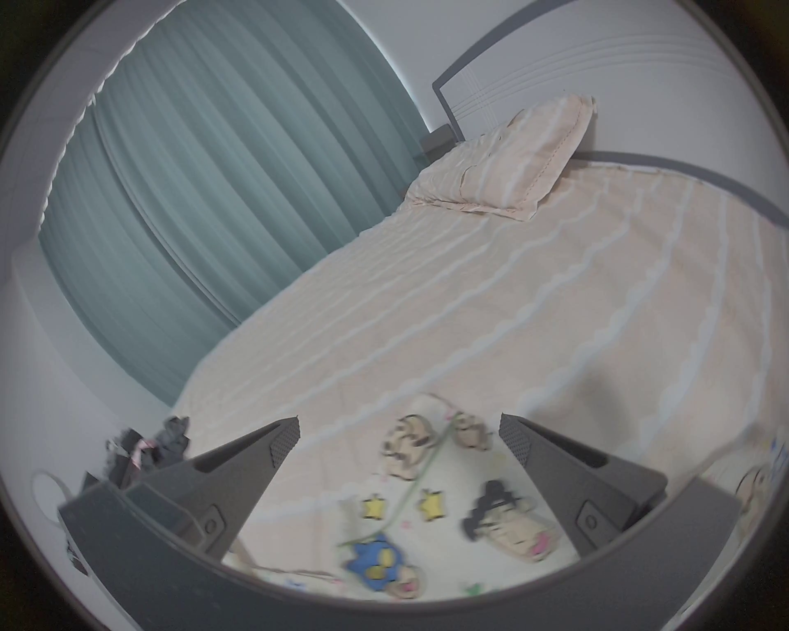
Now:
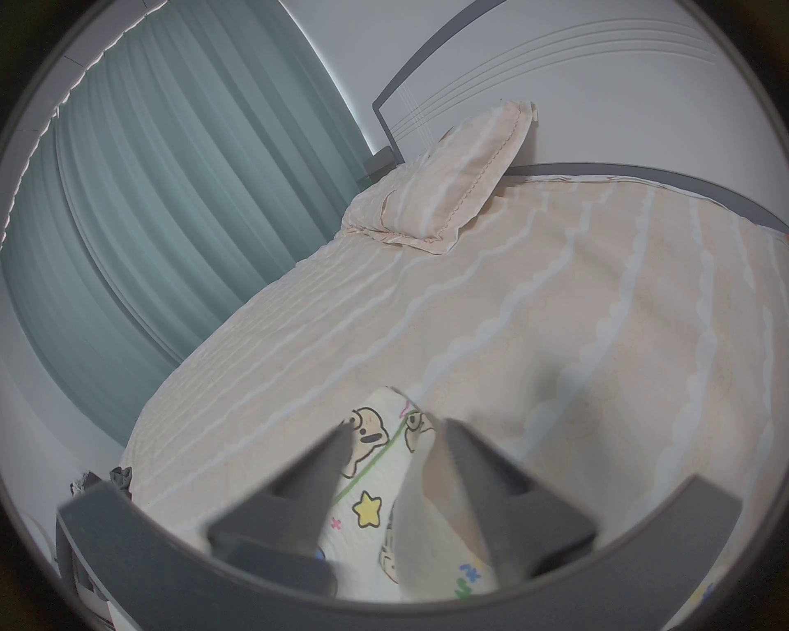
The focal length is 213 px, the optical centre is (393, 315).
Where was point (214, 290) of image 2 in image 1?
[274, 257]
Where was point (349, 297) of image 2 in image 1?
[444, 252]
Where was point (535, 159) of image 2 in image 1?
[594, 147]
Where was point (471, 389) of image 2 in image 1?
[572, 303]
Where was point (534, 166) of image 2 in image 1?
[593, 153]
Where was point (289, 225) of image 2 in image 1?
[349, 197]
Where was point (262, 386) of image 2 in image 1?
[369, 322]
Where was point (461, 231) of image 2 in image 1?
[539, 203]
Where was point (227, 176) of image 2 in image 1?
[288, 150]
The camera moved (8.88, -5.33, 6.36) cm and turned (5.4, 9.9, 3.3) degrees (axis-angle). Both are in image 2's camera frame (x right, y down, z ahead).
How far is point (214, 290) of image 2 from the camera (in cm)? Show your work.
In image 1: (274, 257)
Lens distortion: too large to triangulate
Estimated depth ≈ 97.8 cm
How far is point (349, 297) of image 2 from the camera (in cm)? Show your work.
In image 1: (444, 252)
Lens distortion: small
With the camera's turn undone = (444, 252) rotated by (-5.4, -9.9, -3.3) degrees = (403, 273)
Parallax in x = 403 - 349 = 54 px
Pixels from centre = 403 - 393 = 10 px
Depth = (focal length × move right - pixels from centre × move ahead) / parallax = (213 × 8.88 - 10 × 6.36) / 54 = (1891.44 - 63.6) / 54 = 1827.84 / 54 = 33.8 cm
